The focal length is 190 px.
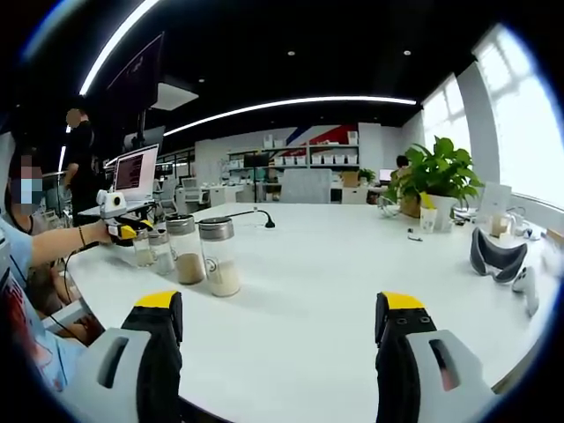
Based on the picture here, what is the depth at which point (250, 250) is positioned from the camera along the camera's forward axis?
46.6cm

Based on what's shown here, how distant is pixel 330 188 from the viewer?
1.520 meters

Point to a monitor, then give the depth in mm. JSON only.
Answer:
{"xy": [134, 172], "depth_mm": 650}

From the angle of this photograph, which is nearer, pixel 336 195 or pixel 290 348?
pixel 290 348

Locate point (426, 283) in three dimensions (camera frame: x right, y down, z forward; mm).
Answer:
(272, 136, 244)

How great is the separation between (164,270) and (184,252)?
0.322 feet

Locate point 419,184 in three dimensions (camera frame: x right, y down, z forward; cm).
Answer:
(56.3, -10.4, 59.6)

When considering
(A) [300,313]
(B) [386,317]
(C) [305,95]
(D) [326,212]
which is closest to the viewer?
(B) [386,317]

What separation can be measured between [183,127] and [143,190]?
452.9 cm

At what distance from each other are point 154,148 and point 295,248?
2.351ft

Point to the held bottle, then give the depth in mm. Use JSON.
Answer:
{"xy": [144, 248], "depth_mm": 340}

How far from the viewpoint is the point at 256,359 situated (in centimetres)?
15.1

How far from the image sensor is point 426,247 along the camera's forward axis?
0.392 metres

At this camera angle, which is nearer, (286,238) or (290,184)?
(286,238)

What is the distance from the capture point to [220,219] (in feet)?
0.896

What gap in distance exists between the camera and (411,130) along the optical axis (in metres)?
3.631

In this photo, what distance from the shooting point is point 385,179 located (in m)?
2.959

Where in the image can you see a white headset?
(495, 251)

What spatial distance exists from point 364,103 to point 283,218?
4.719 m

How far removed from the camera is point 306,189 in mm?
1616

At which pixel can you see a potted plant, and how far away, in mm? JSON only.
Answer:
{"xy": [436, 180], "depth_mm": 504}

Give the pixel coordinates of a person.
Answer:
(79, 167)
